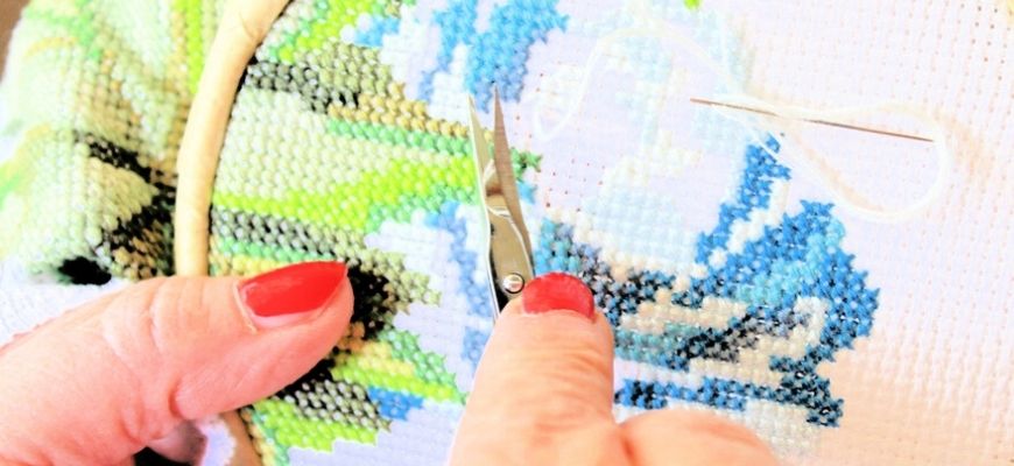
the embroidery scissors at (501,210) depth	0.221 m
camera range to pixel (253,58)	0.236 m
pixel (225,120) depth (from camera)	0.237 m
